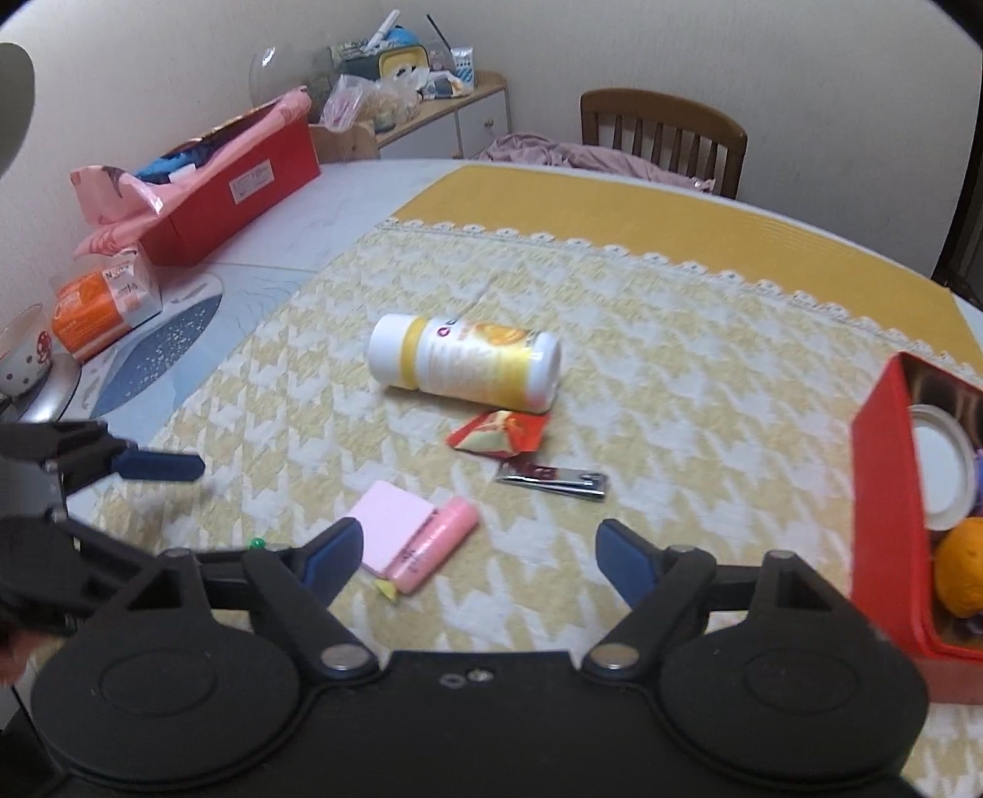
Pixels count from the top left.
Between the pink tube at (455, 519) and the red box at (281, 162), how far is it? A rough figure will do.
Approx. 0.62 metres.
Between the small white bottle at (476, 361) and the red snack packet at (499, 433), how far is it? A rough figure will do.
Approx. 0.04 metres.
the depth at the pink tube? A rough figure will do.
Approx. 0.21 metres.
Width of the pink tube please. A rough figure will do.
Approx. 0.02 metres.
